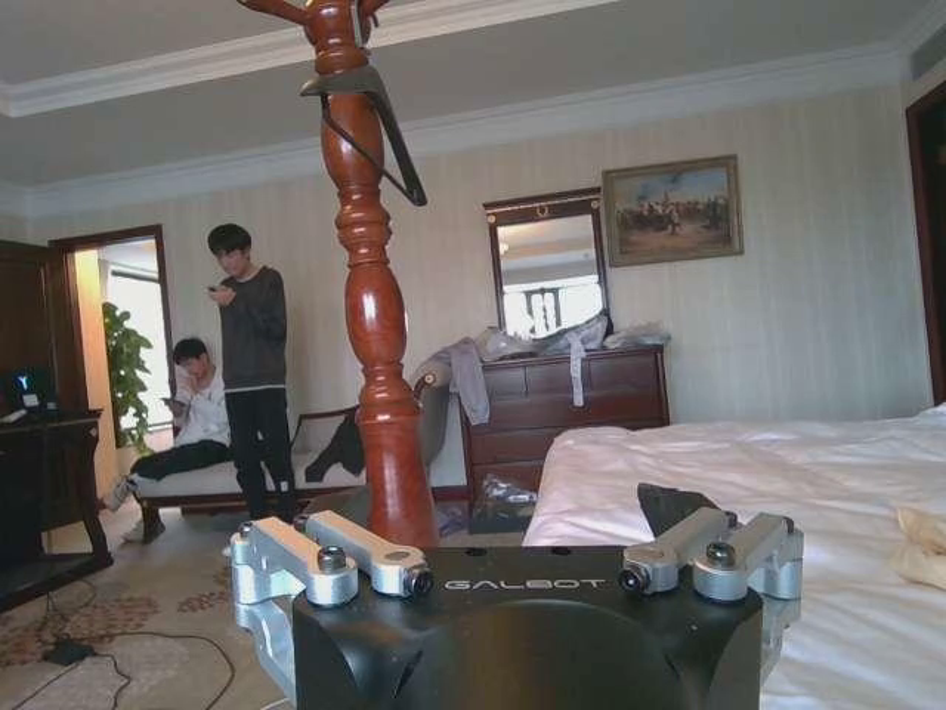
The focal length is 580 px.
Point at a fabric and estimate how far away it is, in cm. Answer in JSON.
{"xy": [254, 317], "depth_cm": 295.6}
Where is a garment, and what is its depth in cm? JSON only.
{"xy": [254, 410], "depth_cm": 302.5}
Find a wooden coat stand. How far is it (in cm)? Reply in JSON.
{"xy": [402, 503], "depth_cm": 76.0}
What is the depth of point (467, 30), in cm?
285.0
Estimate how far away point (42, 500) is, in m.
2.958
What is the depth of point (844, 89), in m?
3.462
